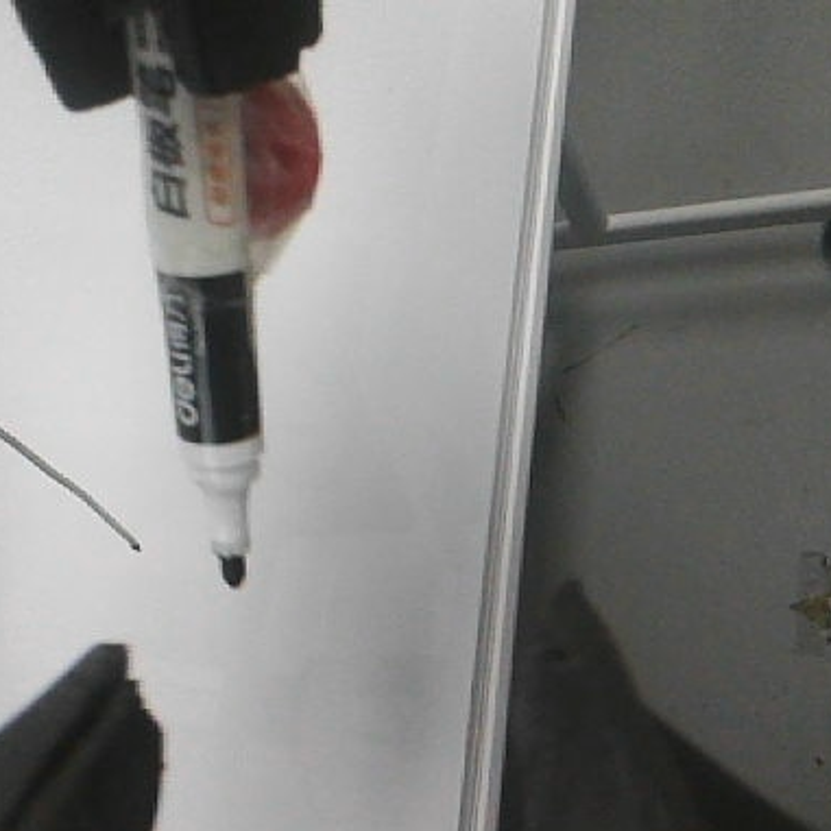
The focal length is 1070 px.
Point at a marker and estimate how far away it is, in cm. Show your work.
Location: (193, 131)
Opposite edges: (162, 300), (249, 291)
Span in the image = sqrt((249 - 162)^2 + (300 - 291)^2) = 87 px
True span ≈ 1.4 cm
Depth = focal length * true span / span in the image = 1070 * 1.4 / 87 = 17.2 cm
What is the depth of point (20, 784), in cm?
8.5
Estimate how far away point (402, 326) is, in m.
0.43
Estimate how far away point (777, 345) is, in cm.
117.8
